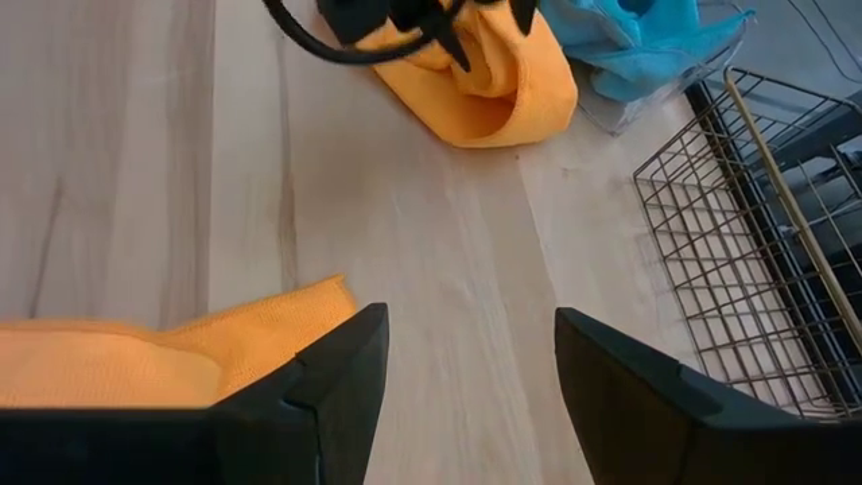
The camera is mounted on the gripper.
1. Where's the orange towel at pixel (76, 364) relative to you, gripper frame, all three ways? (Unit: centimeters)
left by 14.0 cm, down by 4.0 cm and forward by 3.5 cm
